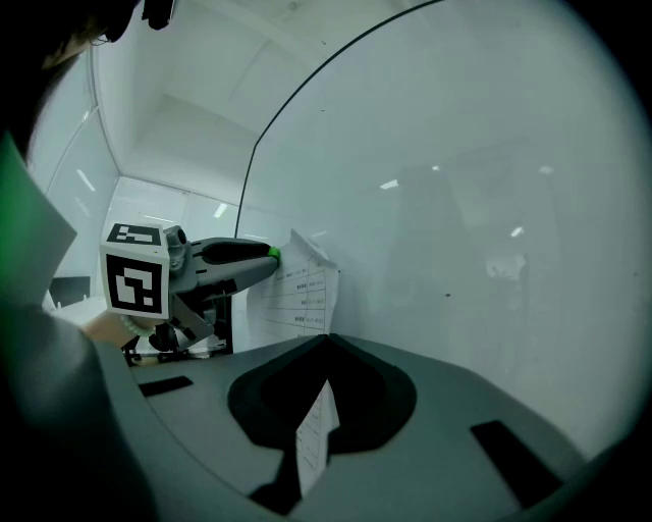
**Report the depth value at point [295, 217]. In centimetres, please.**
19.5cm

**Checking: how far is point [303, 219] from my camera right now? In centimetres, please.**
18.2cm

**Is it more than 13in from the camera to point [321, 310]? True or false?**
false

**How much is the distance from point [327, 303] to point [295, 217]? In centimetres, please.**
11.9cm

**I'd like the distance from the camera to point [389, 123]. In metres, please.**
0.106m

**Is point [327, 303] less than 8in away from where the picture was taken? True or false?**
true

